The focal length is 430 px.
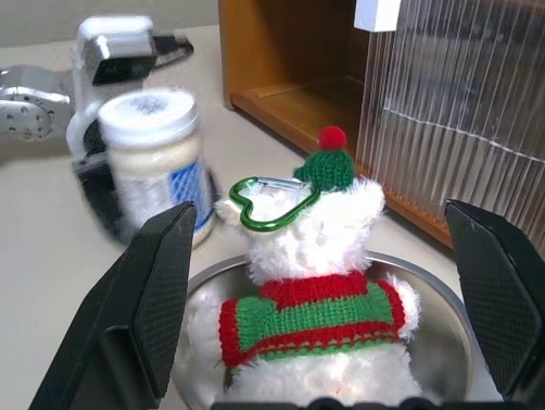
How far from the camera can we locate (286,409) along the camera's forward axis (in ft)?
0.206

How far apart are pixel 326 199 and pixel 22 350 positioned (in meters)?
0.180

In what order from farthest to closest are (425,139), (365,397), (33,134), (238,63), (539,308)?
(238,63)
(33,134)
(425,139)
(365,397)
(539,308)

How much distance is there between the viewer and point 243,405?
0.063 metres

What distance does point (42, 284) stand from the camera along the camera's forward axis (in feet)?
0.895

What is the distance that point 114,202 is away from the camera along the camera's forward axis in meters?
0.286

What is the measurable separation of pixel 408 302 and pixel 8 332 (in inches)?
8.46

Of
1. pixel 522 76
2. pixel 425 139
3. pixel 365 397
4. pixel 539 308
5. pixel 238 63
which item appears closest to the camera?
pixel 539 308

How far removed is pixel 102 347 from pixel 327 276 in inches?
4.75

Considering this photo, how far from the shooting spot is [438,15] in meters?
0.237

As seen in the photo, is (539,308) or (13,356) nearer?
(539,308)

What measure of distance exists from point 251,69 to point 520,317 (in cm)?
42.0

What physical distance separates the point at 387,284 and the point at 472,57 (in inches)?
5.22

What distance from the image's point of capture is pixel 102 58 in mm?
264

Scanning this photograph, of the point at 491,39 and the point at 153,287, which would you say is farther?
the point at 491,39

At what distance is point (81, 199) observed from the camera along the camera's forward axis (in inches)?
13.56

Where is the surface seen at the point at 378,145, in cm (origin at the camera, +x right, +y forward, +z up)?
(7.6, 30.9, 4.3)

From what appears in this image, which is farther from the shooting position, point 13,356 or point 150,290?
point 13,356

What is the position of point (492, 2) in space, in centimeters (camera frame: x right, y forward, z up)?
(11.2, 21.2, 10.3)

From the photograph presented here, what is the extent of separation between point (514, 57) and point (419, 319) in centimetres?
14.1

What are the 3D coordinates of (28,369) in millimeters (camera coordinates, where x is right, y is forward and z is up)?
(-123, 224, -83)

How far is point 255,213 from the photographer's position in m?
0.185

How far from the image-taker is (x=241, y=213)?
18.3 cm
